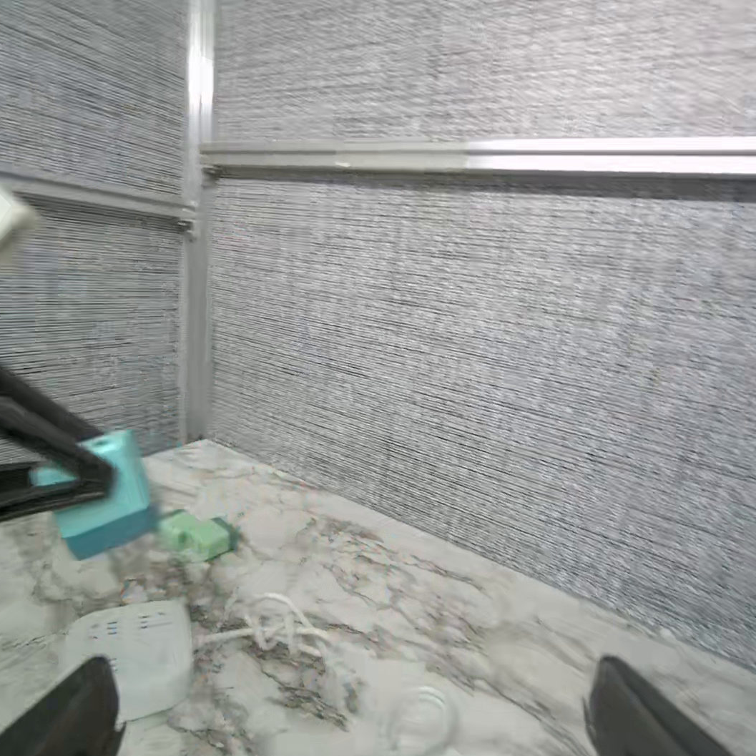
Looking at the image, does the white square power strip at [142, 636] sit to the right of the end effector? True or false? false
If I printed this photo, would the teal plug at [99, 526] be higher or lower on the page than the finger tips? higher
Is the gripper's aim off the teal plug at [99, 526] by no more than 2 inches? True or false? false
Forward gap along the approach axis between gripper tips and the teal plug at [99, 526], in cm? 10.5 centimetres
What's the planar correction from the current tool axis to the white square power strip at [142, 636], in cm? 19.7 centimetres to the left / 26.5 centimetres down
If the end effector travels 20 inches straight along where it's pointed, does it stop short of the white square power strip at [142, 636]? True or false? false
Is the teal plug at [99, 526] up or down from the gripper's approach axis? down
